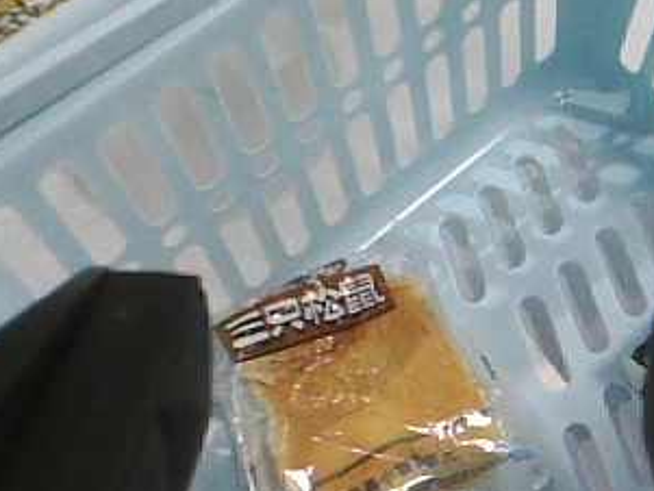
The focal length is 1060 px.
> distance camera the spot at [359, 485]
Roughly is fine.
0.36m
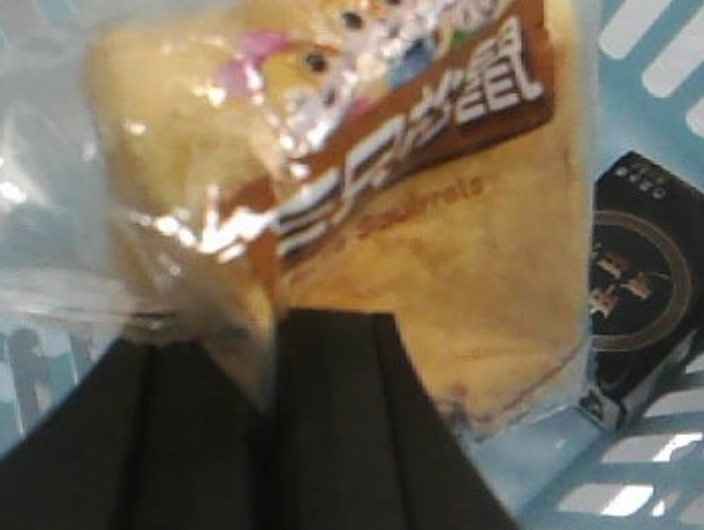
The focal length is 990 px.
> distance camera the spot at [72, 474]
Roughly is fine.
0.08m
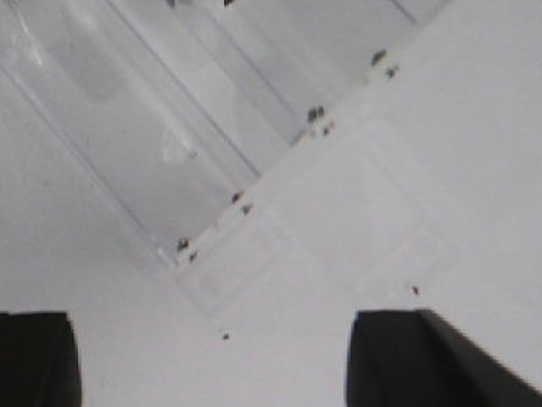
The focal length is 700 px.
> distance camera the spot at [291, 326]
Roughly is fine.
0.31m
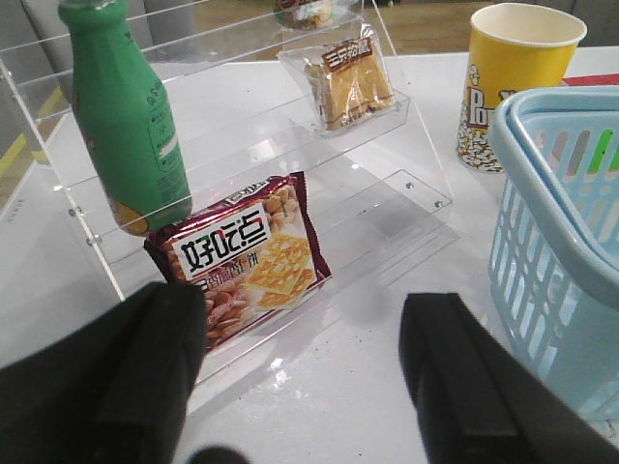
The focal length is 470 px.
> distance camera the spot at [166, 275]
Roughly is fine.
0.37m
